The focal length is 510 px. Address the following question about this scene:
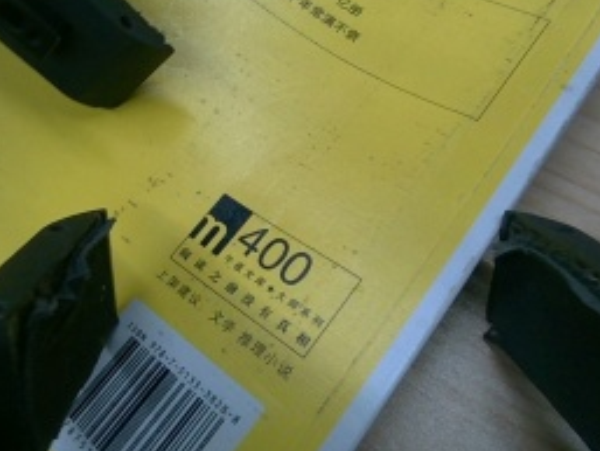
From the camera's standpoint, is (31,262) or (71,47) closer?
(31,262)

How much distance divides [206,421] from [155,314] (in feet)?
0.070

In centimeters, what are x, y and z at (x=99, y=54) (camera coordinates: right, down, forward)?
(-4.0, -3.4, 9.7)

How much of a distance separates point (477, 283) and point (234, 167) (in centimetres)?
5.2

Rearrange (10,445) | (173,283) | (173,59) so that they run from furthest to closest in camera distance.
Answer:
1. (173,59)
2. (173,283)
3. (10,445)

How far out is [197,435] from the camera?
8.1cm

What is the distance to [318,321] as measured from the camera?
3.39 inches

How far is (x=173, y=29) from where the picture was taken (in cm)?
12.5

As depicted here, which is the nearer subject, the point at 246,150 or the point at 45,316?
the point at 45,316

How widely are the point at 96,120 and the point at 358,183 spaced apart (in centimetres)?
6.6

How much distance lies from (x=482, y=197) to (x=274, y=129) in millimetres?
41

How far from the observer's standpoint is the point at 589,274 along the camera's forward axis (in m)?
0.069

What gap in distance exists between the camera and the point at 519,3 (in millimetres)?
123

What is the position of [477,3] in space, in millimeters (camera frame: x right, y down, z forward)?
(42, -53, 122)

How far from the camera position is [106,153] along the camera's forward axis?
0.106 meters

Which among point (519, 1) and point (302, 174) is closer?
point (302, 174)

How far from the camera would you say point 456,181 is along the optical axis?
93mm

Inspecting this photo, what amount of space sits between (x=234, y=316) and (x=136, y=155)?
4.1 cm

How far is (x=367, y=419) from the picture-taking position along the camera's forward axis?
0.266 ft

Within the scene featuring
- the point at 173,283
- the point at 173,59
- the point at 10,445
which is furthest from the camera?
the point at 173,59

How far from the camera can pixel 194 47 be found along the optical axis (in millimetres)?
115

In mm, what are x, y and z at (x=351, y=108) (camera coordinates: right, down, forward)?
(10, -24, 103)

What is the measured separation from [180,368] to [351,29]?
0.078 metres
